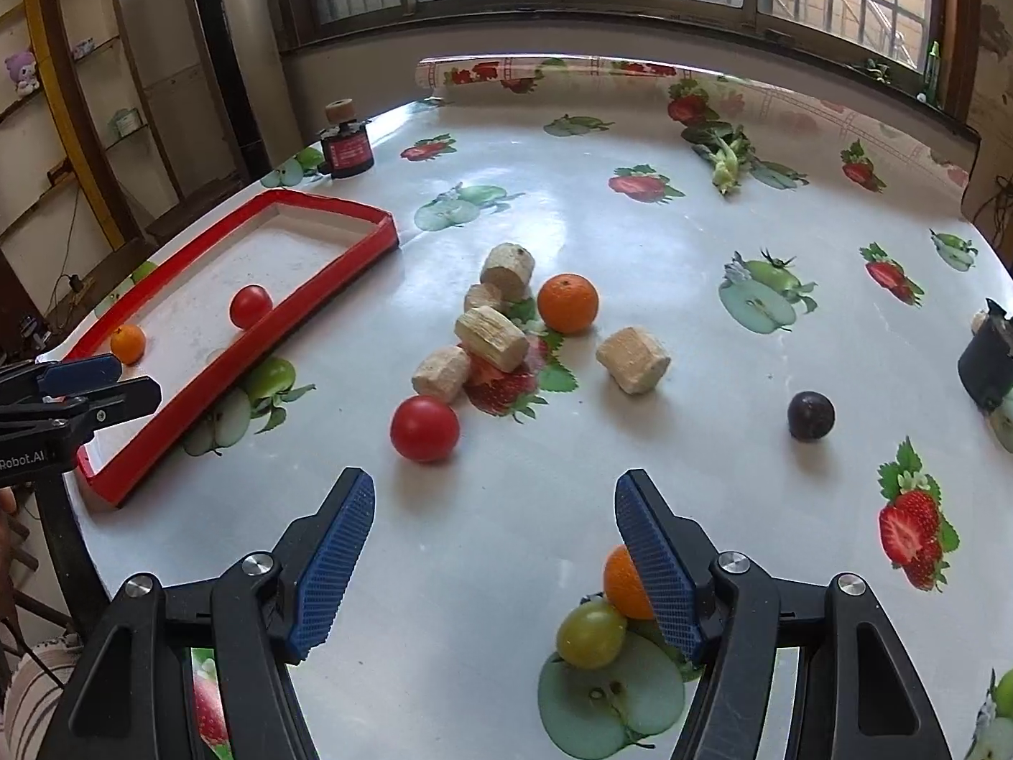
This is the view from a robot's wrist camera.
Q: Were this image turned on its side clockwise, would the dark plum be shown below or above the green grape at pixel (590, 635)?
A: below
Q: If this image loads line by line from the bottom up, which of the dark plum or the green grape at pixel (590, 635) appears on screen first?
A: the green grape
Q: If you packed items into a bag while scanning the picture left to right, would the dark plum go in after the green grape at pixel (590, 635)?
A: yes
Q: If you set aside whichever of the larger orange at pixel (567, 302) and the green grape at pixel (590, 635) is farther from the camera, is the larger orange at pixel (567, 302) what remains?
A: no
Q: If the picture loses rows of pixels from its top, does the dark plum outlast the green grape at pixel (590, 635)?
A: no
Q: First claim: the green grape at pixel (590, 635) is not nearer the camera than the larger orange at pixel (567, 302). Second claim: the larger orange at pixel (567, 302) is not nearer the camera than the green grape at pixel (590, 635). Which is mistaken, the first claim or the second claim?
A: the first claim
